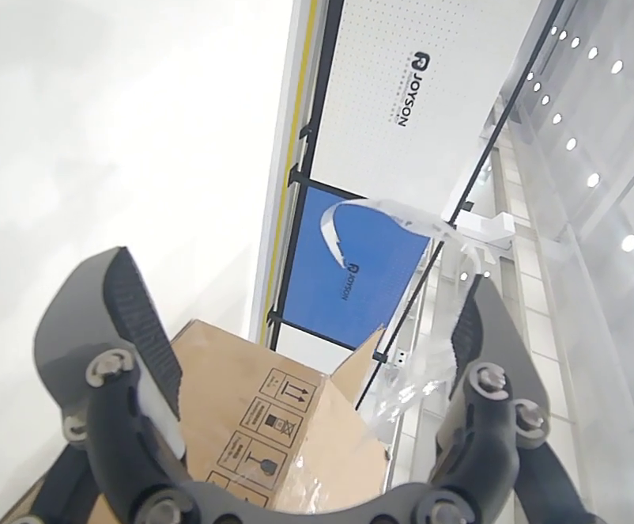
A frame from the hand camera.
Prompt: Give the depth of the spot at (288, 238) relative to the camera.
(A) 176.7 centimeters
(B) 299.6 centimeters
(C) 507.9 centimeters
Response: (B) 299.6 centimeters

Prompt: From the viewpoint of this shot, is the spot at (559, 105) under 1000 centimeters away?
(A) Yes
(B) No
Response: (A) Yes

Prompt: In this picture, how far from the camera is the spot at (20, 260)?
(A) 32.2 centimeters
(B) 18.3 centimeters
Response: (B) 18.3 centimeters

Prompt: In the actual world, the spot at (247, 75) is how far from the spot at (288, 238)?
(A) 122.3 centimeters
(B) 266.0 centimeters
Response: (B) 266.0 centimeters

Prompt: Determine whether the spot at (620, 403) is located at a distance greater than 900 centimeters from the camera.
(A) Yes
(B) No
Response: (B) No

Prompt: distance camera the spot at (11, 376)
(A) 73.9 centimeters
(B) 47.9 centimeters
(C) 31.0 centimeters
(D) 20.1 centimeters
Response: (D) 20.1 centimeters

